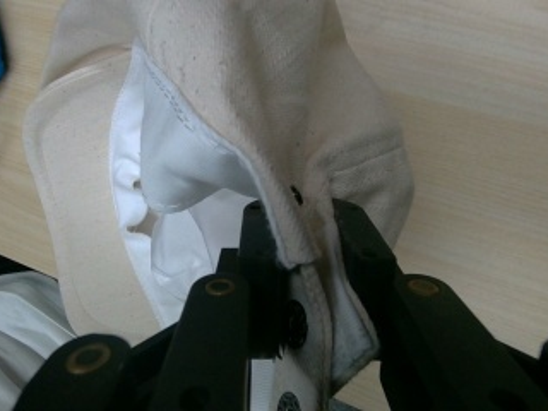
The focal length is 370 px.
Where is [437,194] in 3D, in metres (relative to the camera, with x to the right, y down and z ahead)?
(0.091, -0.006, 0.208)

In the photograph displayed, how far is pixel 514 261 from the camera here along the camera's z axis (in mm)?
202

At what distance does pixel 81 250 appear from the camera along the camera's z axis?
0.825 feet

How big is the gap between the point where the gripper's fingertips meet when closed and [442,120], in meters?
0.13

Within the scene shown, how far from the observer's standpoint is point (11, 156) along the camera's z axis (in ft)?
0.93

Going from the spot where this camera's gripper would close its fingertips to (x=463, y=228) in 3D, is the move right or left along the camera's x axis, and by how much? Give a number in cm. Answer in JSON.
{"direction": "right", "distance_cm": 9.8}

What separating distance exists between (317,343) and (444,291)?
2.6 centimetres

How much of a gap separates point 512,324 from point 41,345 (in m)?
0.39

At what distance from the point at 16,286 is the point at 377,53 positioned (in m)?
0.39

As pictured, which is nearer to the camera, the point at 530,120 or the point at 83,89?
the point at 530,120

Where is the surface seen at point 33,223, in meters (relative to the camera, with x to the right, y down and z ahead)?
(-0.189, 0.014, 0.287)

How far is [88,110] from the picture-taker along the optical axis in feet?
0.73

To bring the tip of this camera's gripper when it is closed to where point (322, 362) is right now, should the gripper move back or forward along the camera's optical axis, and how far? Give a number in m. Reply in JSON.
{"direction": "back", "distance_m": 0.040}

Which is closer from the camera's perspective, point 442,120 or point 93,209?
point 442,120

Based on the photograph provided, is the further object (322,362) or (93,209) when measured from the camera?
(93,209)

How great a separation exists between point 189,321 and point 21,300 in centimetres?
38.4

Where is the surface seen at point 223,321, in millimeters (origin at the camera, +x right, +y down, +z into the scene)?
(-8, 19, 61)

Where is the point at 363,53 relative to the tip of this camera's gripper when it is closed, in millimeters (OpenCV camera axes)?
(43, -91, 96)

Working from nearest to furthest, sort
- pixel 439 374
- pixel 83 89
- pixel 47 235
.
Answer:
pixel 439 374
pixel 83 89
pixel 47 235

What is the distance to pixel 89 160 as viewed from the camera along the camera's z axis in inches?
9.05

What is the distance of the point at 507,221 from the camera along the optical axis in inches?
7.89

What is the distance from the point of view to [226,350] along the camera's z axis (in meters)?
0.06

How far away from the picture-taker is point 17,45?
0.877 ft

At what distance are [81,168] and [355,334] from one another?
8.49 inches

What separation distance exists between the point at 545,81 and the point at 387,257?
17.7 cm

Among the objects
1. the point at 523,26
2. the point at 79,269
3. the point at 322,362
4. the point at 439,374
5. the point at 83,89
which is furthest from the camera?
the point at 79,269

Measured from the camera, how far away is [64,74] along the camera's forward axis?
0.22 metres
